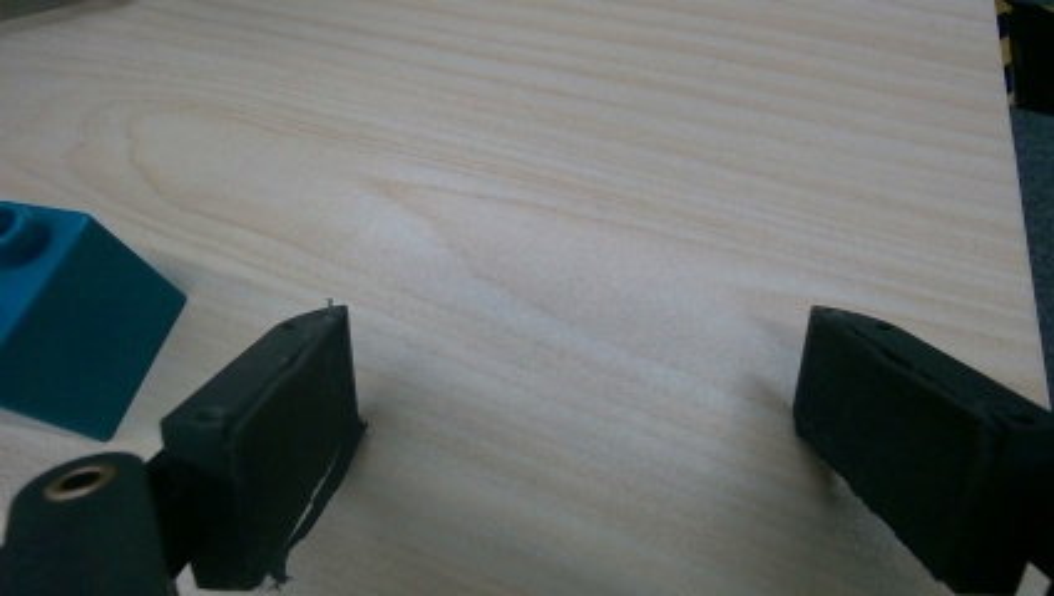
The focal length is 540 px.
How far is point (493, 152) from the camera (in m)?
0.133
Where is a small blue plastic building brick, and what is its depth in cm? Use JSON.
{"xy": [90, 304], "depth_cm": 9.1}
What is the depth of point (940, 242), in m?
0.119
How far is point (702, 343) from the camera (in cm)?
10.8
